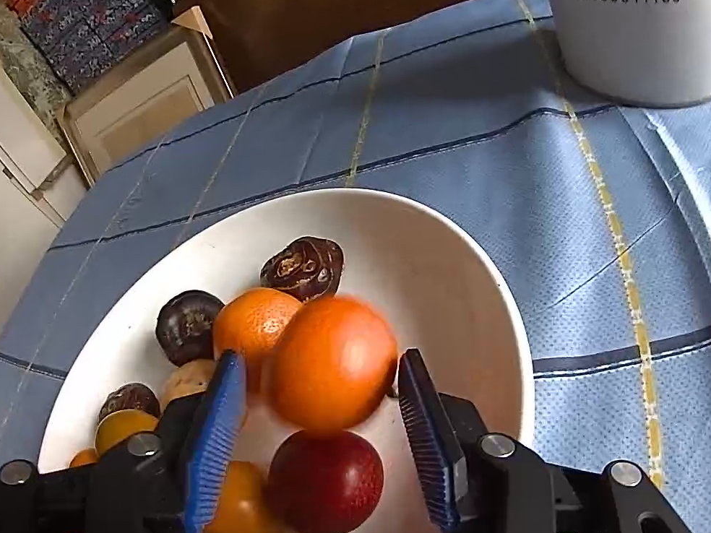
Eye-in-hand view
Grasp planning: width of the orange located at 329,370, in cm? 3.4
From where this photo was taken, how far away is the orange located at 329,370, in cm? 11.6
